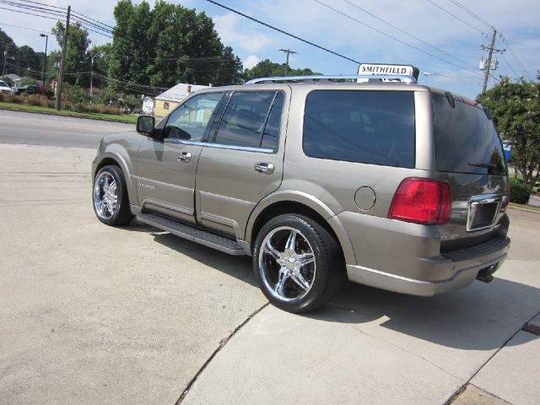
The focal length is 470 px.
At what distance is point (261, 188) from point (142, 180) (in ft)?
6.19

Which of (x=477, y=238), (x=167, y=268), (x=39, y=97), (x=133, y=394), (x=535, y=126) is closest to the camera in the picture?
(x=133, y=394)

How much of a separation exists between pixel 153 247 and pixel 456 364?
3354 millimetres

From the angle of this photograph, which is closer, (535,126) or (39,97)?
(535,126)

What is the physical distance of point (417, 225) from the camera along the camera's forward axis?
3.20 metres

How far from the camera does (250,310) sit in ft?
12.7

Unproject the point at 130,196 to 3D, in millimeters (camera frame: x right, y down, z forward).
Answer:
(-1655, -75, 5562)

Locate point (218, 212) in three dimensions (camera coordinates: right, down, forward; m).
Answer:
(-0.48, 0.09, 4.45)

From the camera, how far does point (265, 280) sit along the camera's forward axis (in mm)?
4051

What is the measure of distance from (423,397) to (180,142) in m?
3.37

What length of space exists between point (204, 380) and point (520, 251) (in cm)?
620

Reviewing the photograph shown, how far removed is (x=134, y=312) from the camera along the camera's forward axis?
11.8ft

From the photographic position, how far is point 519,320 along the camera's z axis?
420cm

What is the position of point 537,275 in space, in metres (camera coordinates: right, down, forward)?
(3.33, 0.91, 5.85)

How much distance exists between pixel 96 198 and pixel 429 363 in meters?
4.59

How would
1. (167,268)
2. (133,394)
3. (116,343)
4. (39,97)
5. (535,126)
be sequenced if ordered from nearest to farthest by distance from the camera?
(133,394)
(116,343)
(167,268)
(535,126)
(39,97)

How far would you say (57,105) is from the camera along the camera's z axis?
36.4m

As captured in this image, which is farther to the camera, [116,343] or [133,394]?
[116,343]

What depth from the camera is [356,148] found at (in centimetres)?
354

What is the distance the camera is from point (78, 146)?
14.6 m

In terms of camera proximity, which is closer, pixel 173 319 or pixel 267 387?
pixel 267 387

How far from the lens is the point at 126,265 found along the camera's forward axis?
458 centimetres

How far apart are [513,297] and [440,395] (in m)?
2.50
